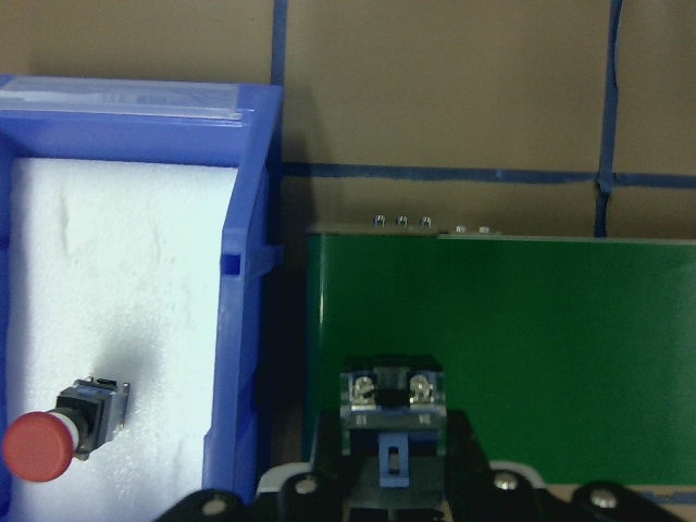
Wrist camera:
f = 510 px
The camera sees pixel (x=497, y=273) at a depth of 0.288 meters.
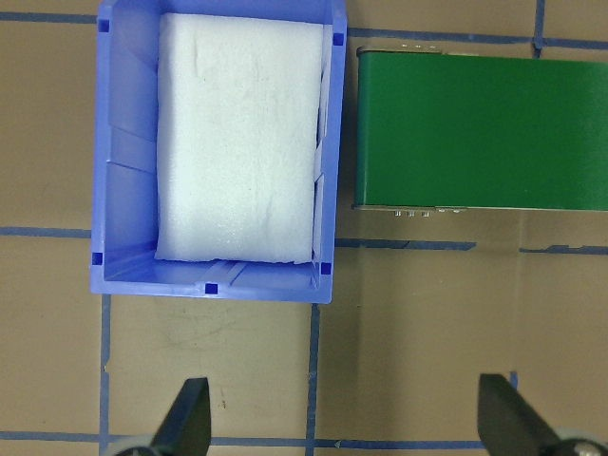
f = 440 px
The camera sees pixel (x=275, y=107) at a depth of 0.479 meters.
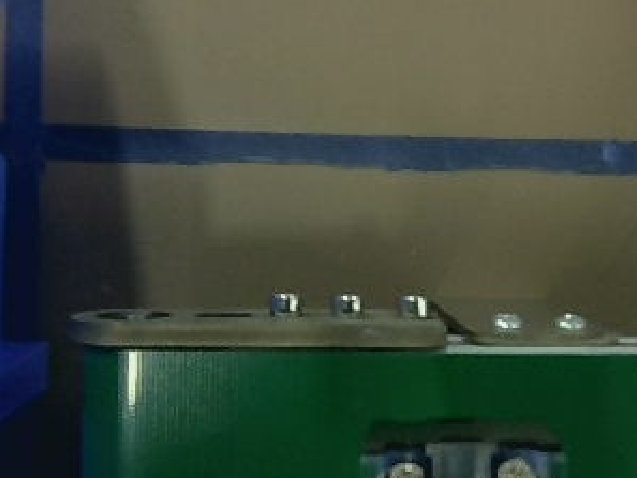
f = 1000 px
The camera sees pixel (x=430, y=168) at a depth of 0.307 meters.
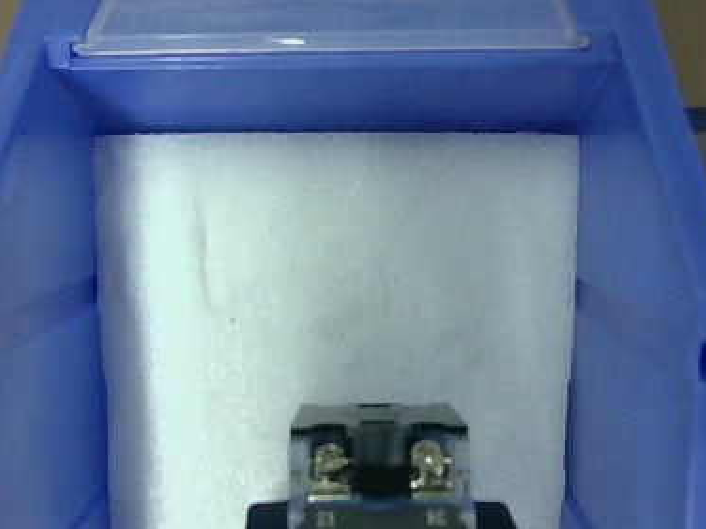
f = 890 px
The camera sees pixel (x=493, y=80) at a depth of 0.289 meters.
